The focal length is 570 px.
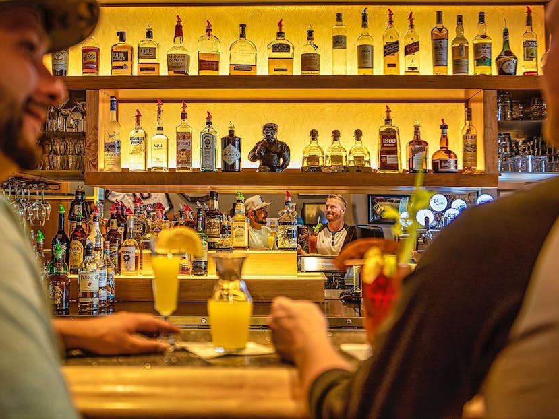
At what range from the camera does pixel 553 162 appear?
3.17 meters

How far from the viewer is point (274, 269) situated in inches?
115

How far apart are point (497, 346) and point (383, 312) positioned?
44cm

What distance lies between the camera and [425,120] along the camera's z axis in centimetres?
327

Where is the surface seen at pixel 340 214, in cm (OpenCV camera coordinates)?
(41, 3, 385)

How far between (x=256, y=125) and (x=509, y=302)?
8.66 ft

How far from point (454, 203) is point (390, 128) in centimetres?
220

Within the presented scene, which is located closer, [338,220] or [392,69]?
[392,69]

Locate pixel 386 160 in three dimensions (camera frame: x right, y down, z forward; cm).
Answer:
(54, -25, 293)

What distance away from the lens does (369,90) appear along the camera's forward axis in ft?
9.64

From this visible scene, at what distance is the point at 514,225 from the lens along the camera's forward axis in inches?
29.6

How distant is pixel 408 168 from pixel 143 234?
1466 millimetres

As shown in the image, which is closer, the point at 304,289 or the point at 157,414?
the point at 157,414

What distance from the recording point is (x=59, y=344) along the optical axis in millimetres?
1313

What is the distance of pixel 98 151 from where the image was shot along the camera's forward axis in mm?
2895

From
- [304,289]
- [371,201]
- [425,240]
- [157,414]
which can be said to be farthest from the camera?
[371,201]

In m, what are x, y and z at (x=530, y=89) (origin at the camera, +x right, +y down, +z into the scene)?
(1.25, -0.60, 2.86)

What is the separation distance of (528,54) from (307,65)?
1171mm

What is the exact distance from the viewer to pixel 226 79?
2.85 metres

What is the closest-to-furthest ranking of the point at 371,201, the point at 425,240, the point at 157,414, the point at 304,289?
the point at 157,414, the point at 304,289, the point at 425,240, the point at 371,201

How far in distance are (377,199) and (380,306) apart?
337cm

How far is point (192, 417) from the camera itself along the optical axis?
106cm
